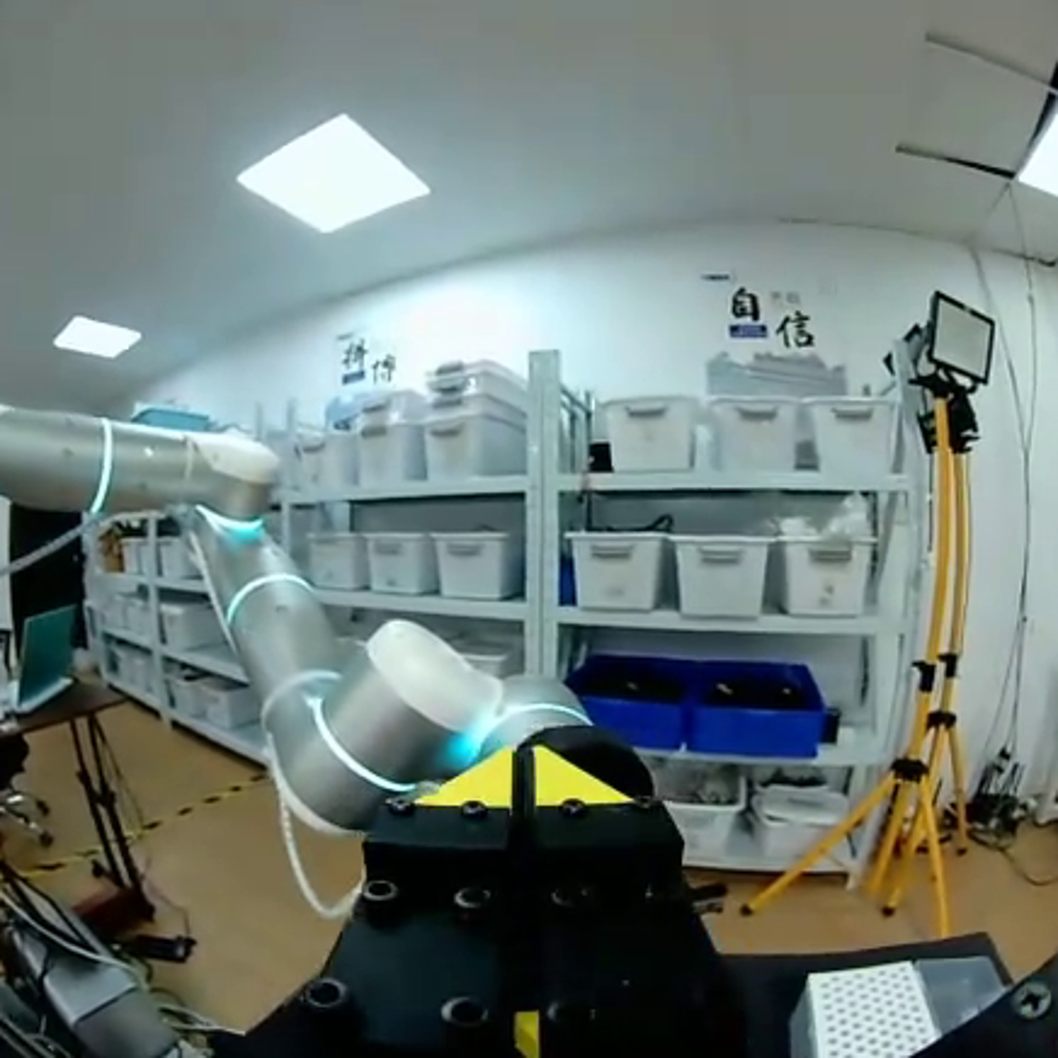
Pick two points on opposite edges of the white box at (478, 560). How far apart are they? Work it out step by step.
Real size ≈ 22.6 cm
Edges: (478, 532), (478, 598)
Size in the image = 598 - 532 = 66 px
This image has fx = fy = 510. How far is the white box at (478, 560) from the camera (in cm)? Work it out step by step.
Distance from the camera = focal length × real size / size in the image = 510 × 22.6 / 66 = 174.6 cm
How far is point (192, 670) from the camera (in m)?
2.62
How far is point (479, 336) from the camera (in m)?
2.27
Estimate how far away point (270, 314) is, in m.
2.73
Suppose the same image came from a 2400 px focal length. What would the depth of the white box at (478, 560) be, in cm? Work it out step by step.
Distance from the camera = focal length × real size / size in the image = 2400 × 22.6 / 66 = 821.8 cm
